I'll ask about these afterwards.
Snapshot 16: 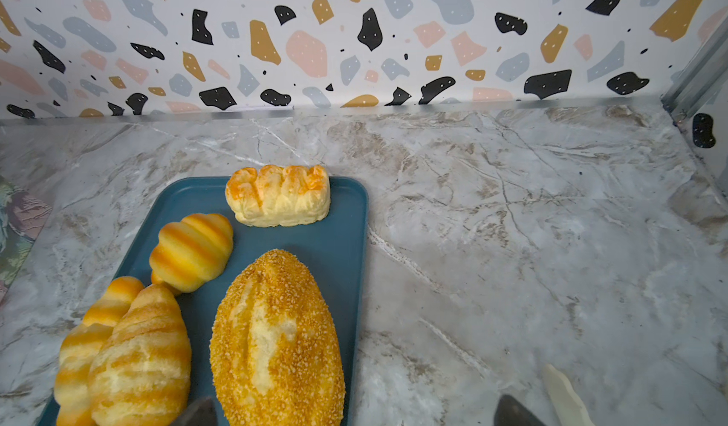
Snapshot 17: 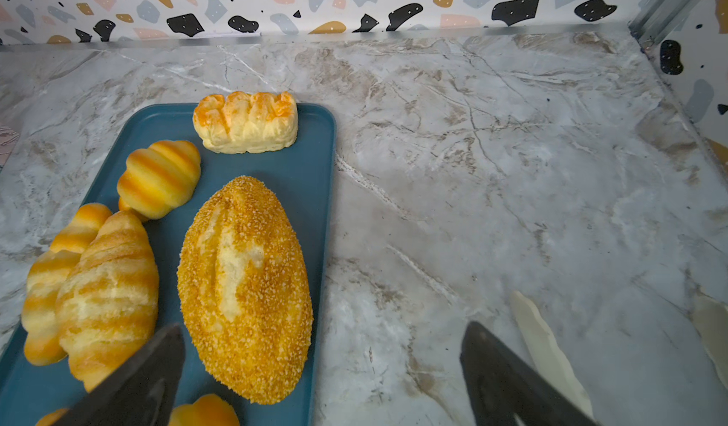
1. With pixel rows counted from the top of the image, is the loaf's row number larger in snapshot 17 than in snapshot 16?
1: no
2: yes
1
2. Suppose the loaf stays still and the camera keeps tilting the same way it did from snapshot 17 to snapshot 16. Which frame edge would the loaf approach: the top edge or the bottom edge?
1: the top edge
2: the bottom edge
2
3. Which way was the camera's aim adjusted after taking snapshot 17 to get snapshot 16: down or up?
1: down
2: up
2
